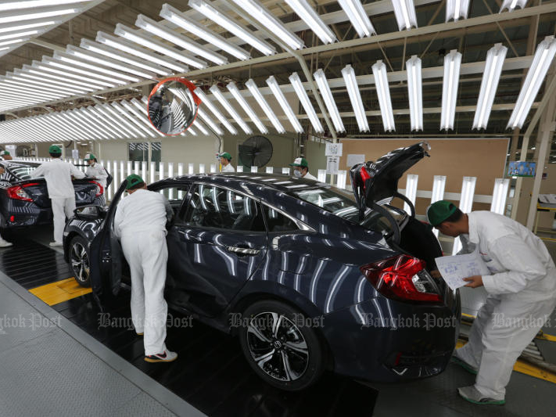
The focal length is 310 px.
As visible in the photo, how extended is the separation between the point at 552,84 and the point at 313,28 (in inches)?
122

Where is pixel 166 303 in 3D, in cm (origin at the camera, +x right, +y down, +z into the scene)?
(-93, 80, 254)

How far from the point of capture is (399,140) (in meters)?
6.63

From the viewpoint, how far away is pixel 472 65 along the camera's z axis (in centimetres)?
419

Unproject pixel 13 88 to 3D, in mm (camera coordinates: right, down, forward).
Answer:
(-6297, -2846, 7103)

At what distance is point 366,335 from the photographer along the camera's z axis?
1740 millimetres

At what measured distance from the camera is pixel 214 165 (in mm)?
6921

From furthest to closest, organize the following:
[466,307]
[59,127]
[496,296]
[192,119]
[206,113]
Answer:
[59,127]
[206,113]
[192,119]
[466,307]
[496,296]

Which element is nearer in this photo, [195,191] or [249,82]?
[195,191]

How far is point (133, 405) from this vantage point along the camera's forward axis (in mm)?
1959

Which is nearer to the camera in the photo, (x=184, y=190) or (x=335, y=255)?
(x=335, y=255)

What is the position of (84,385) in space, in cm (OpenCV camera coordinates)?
(-136, 124, 211)

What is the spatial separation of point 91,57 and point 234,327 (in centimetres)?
523

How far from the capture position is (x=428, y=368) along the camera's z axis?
182cm

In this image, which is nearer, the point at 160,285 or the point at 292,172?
the point at 160,285

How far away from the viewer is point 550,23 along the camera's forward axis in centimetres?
649

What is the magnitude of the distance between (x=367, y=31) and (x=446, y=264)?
9.69 ft

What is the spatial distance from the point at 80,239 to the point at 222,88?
5860 mm

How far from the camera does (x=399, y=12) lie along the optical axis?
3.35 m

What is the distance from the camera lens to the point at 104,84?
20.5 ft

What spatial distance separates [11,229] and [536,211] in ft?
29.6

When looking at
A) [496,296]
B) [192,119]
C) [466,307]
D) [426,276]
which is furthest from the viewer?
[192,119]

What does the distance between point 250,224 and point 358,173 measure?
2.79 feet
